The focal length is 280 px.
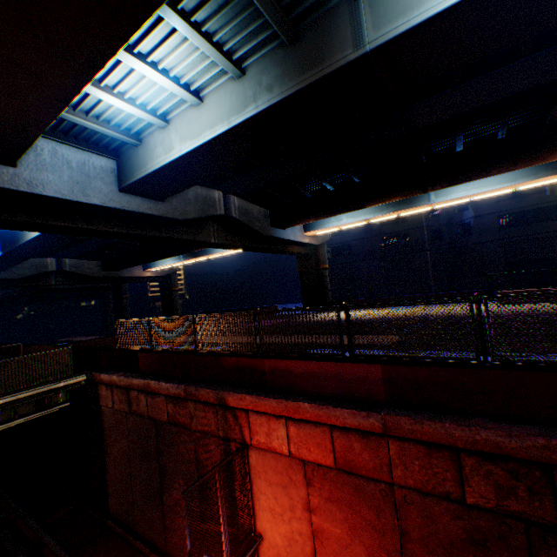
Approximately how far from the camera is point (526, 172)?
17172 mm

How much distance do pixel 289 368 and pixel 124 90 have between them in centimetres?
957

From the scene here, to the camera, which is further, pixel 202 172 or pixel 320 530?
pixel 202 172

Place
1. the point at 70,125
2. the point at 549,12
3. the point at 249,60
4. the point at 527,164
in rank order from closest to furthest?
the point at 549,12 → the point at 249,60 → the point at 70,125 → the point at 527,164

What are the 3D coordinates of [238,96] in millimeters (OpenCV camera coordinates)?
(-1184, -5335, 8148)

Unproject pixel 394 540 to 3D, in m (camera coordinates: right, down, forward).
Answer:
(2.33, 5.23, 5.57)

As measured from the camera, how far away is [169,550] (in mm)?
9695

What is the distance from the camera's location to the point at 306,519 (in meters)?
6.68

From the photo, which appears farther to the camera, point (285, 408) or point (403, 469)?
point (285, 408)

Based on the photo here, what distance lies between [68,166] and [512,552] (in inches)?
614

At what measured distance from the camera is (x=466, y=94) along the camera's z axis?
37.7 feet

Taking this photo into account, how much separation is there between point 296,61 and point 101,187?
8.84 m

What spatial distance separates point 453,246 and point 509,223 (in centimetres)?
585

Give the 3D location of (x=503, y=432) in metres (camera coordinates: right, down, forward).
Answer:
(3.58, 2.46, 4.44)

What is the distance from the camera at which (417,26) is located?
18.5 ft

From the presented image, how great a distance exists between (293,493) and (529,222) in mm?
35797

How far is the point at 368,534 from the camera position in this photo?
19.2 feet

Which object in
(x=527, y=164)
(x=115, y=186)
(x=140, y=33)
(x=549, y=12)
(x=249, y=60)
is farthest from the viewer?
(x=527, y=164)

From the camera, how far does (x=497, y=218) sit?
3088 centimetres

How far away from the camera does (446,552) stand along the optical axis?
5.09 meters

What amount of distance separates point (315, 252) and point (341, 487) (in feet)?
83.2

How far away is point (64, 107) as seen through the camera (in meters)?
6.77

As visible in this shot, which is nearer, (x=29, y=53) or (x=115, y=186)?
(x=29, y=53)
